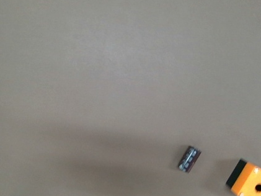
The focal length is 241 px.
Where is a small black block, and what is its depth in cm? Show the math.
Pixel: (189, 159)
Opposite edges: (182, 170), (195, 148)
Apparent size = sqrt((195 - 182)**2 + (170 - 148)**2) = 26 px
Real size ~ 6.2 cm
Distance from the camera = focal length * real size / apparent size = 241 * 6.2 / 26 = 57.5 cm
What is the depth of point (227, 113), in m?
0.575
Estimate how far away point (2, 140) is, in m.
0.608
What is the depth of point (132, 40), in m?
0.560
